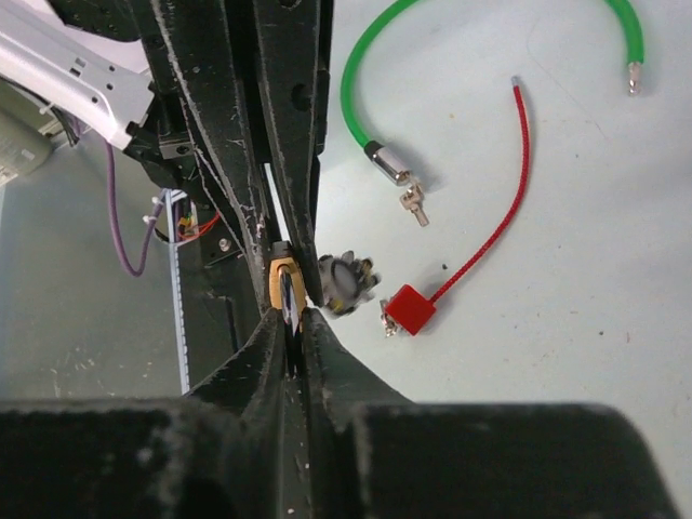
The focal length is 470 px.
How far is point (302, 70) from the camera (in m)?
0.156
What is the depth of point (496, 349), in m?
0.369
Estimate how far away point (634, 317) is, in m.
0.336
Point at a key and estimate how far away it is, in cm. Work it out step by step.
Pixel: (412, 199)
Edge pixels: (407, 189), (425, 225)
Apparent size = √((425 - 407)² + (225 - 189)²) = 40 px
Real size ≈ 3.9 cm
Depth = focal length × real size / apparent size = 470 × 3.9 / 40 = 45.8 cm
